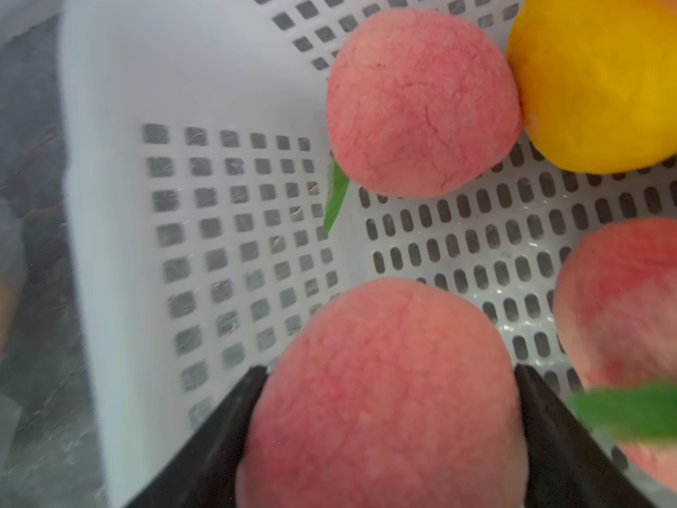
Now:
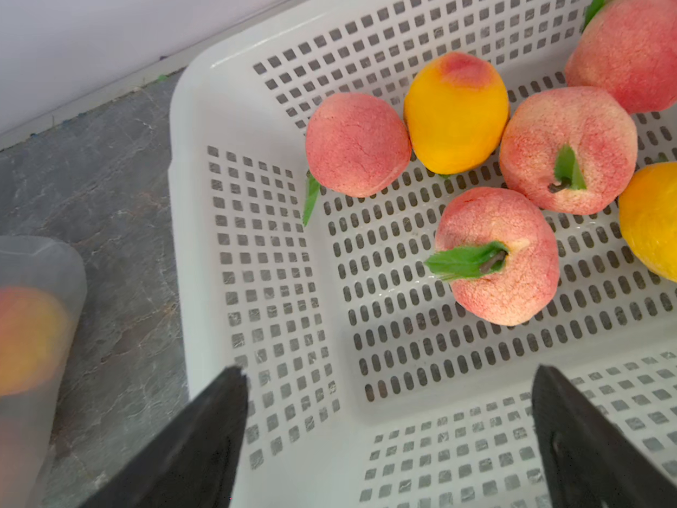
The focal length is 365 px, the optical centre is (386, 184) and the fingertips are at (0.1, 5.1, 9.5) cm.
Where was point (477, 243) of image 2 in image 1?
out of view
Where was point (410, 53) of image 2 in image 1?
out of view
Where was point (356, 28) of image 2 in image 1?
out of view
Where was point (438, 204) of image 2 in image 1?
[549, 212]
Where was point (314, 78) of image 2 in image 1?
out of view
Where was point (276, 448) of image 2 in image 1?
out of view
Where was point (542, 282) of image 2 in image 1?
out of view
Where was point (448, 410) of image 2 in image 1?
out of view
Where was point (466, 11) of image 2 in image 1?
out of view
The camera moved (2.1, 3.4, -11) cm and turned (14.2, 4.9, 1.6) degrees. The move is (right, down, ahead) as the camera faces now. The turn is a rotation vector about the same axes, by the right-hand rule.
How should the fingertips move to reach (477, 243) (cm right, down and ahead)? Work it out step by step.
Match in image 1: out of view, so can't triangulate
Depth ≈ 19.7 cm
Right of the camera ≈ 4.9 cm
Down from the camera ≈ 3.0 cm
From the fingertips = (right, down, depth) − fingertips = (4.9, 3.0, 19.7) − (0.1, 5.1, 9.5) = (4.8, -2.1, 10.2) cm
Between the fingers? no
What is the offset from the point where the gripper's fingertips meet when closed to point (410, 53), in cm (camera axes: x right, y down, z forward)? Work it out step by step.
Match in image 1: out of view, so can't triangulate
Depth ≈ 25.0 cm
Right of the camera ≈ 1.6 cm
Down from the camera ≈ -8.3 cm
From the fingertips = (right, down, depth) − fingertips = (1.6, -8.3, 25.0) − (0.1, 5.1, 9.5) = (1.5, -13.4, 15.5) cm
Between the fingers? no
